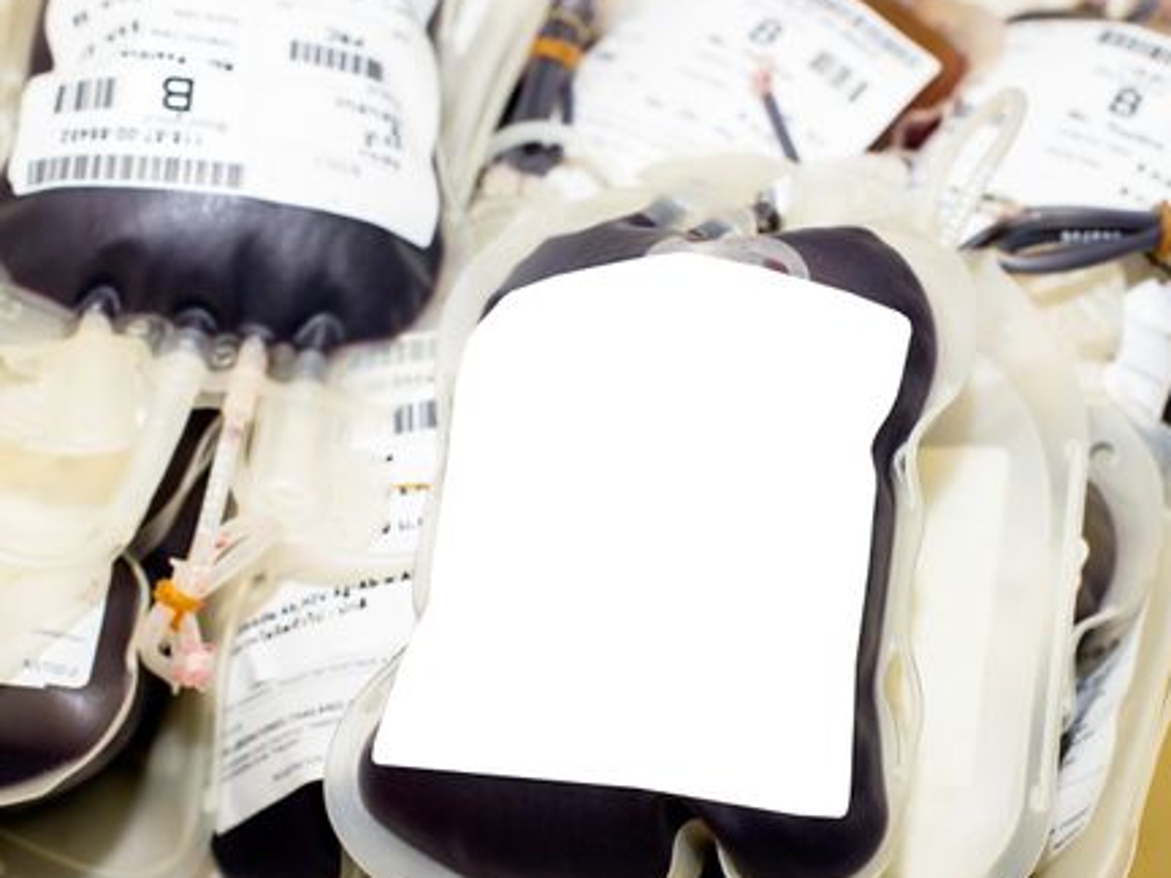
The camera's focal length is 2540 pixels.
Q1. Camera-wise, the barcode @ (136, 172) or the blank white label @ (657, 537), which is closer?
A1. blank white label

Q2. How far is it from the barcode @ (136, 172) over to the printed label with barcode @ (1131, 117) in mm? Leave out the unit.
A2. 252

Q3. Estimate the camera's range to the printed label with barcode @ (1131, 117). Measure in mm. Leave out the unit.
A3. 642

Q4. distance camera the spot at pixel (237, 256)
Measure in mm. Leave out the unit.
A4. 560

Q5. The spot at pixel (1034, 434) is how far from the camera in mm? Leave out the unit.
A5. 561

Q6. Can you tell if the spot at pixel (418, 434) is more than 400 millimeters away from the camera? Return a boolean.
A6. true

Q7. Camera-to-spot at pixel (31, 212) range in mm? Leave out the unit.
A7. 565

